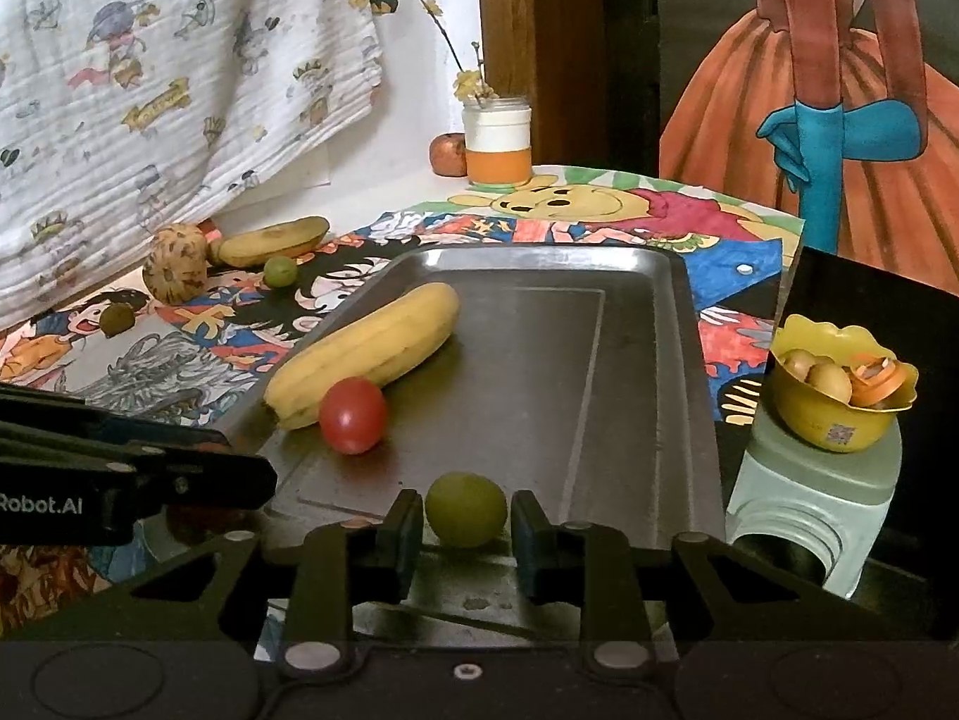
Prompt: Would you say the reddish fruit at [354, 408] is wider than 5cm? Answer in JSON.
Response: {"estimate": false}

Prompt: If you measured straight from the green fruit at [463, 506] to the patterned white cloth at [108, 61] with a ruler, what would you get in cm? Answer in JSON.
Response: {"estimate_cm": 45.8}

